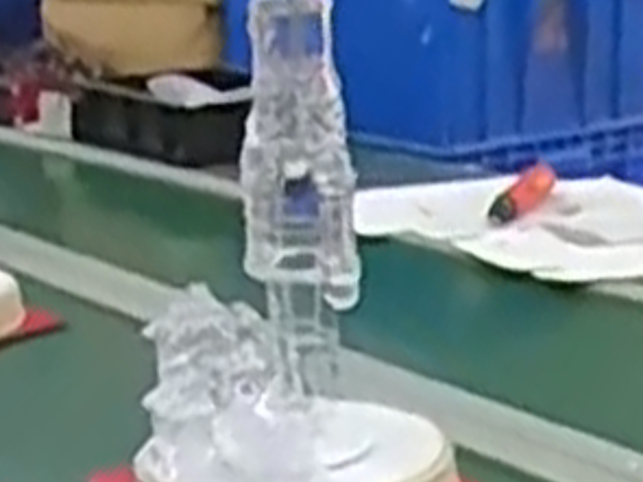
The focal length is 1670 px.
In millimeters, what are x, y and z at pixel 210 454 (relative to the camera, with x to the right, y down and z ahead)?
(-72, 138, 1079)

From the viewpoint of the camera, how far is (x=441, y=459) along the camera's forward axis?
3.573ft

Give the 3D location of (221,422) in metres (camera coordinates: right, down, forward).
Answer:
(-0.067, 0.121, 1.116)

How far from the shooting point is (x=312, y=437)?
107.0 cm

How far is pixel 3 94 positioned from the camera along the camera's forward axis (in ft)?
9.415

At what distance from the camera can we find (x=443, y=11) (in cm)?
252.3

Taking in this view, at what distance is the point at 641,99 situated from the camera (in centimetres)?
279.1

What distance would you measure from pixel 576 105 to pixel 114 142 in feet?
2.398

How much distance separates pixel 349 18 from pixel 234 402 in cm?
146.5

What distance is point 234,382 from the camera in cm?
113.5

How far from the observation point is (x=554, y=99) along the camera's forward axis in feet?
8.645

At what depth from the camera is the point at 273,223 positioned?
3.618ft

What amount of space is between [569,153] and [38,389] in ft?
4.396

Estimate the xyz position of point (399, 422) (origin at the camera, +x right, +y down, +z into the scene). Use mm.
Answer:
(51, 118, 1093)

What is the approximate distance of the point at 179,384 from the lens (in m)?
1.088

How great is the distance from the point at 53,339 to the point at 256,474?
544 millimetres

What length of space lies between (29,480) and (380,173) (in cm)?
108.0
